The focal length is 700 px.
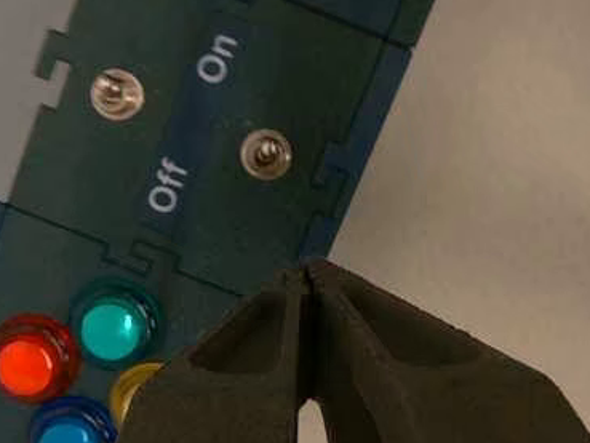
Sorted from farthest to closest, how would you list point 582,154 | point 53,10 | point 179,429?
point 582,154 > point 53,10 > point 179,429

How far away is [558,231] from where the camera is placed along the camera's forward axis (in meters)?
0.335

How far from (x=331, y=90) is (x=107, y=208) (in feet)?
0.285

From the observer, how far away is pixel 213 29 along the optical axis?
225 millimetres

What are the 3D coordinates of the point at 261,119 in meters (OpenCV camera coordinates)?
(-0.012, -0.035, 0.232)

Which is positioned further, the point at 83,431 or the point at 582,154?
the point at 582,154

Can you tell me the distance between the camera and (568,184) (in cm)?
33.0

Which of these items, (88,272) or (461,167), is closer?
(88,272)

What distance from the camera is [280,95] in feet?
0.758

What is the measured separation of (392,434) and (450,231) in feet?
0.851

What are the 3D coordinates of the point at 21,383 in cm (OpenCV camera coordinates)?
(-9.5, 5.6, 24.1)

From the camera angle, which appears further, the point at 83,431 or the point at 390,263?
the point at 390,263

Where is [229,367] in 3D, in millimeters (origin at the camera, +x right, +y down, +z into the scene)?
(-9, 19, 90)

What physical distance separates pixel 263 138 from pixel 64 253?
0.080 m

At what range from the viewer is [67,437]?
24.7 cm

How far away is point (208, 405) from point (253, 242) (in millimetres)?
161

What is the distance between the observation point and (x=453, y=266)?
0.339 metres

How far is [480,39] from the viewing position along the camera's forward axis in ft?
1.036

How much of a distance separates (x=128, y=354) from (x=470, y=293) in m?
0.175

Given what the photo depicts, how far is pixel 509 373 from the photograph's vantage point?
3.46 inches

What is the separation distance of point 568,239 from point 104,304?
0.719 feet

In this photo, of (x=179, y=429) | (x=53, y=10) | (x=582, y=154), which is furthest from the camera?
(x=582, y=154)

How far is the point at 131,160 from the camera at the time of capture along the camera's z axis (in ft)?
0.768
